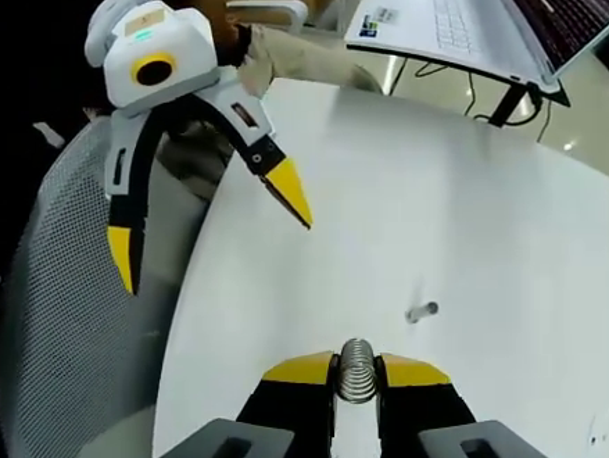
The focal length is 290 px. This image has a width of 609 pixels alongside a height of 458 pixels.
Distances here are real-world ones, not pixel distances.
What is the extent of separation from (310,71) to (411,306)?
2.086 feet

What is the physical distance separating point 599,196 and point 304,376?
59.0 cm

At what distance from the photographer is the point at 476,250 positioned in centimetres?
30.6

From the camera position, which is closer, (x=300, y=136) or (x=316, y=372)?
(x=316, y=372)

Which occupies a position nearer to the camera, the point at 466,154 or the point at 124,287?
the point at 124,287

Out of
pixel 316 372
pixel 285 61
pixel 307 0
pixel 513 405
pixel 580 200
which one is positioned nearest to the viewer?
pixel 316 372

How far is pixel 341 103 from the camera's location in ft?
1.327

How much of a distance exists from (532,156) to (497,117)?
0.606ft

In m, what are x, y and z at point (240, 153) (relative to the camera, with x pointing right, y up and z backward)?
(-0.045, 0.052, -0.197)

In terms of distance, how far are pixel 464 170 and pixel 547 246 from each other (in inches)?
6.44

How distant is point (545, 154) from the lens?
1.187 ft

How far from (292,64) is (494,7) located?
0.509m

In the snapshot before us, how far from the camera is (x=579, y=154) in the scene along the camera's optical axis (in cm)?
130.8

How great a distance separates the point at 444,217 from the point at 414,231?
0.046m

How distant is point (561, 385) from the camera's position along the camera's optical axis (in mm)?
224

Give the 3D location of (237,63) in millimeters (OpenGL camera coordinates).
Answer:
(-181, 409, -641)

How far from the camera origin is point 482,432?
0.047m

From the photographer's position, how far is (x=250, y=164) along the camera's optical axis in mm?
191

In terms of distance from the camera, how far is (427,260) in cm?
30.5

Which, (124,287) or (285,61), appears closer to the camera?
(124,287)

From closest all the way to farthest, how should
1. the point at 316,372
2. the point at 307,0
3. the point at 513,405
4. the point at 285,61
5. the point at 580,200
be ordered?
the point at 316,372, the point at 513,405, the point at 580,200, the point at 285,61, the point at 307,0

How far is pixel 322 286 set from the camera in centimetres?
30.1

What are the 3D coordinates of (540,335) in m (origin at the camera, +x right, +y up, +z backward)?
(0.282, -0.134, -0.256)
